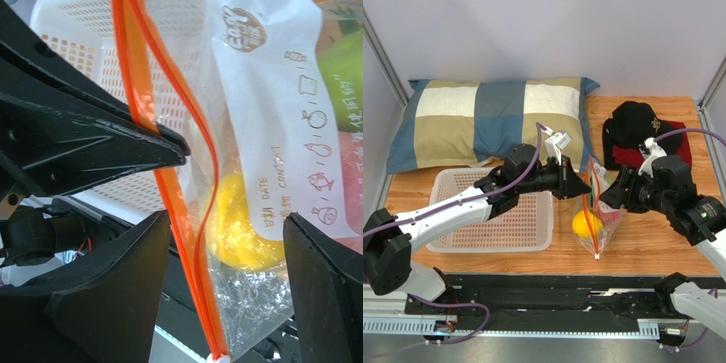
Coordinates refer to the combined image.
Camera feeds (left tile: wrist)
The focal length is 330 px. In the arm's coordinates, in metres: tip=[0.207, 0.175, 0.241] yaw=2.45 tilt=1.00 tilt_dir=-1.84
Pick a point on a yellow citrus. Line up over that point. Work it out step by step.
Yellow citrus: at (241, 227)
Spot straight below the gripper: (259, 210)
Gap right in the image ≈ -0.014 m
Gap up in the image ≈ -0.011 m
Image right, in the arm's axes = (cos(yaw), sin(yaw)) = (cos(2.45), sin(2.45)) = (-0.770, 0.638)
Image up, in the arm's axes = (-sin(yaw), cos(yaw)) = (-0.638, -0.770)
Move = gap right · image right + gap up · image up = -0.014 · (-0.770, 0.638) + (-0.011) · (-0.638, -0.770) = (0.018, 0.000) m
Goal = tip + move = (0.207, 0.175) + (0.018, 0.000) = (0.225, 0.175) m
Length of the move = √(0.018² + 0.000²) = 0.018 m
Lined up before the move (within 0.02 m)? 0.018 < 0.02, so yes
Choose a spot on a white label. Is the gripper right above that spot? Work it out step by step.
White label: at (279, 129)
Spot straight below the gripper: (259, 210)
Gap right in the image ≈ 0.015 m
Gap up in the image ≈ 0.043 m
Image right, in the arm's axes = (cos(yaw), sin(yaw)) = (cos(2.45), sin(2.45)) = (-0.770, 0.638)
Image up, in the arm's axes = (-sin(yaw), cos(yaw)) = (-0.638, -0.770)
Move = gap right · image right + gap up · image up = 0.015 · (-0.770, 0.638) + 0.043 · (-0.638, -0.770) = (-0.039, -0.024) m
Goal = tip + move = (0.207, 0.175) + (-0.039, -0.024) = (0.168, 0.151) m
Length of the move = √((-0.039)² + (-0.024)²) = 0.046 m
Lined up (within 0.02 m)? 0.046 ≥ 0.02, so no
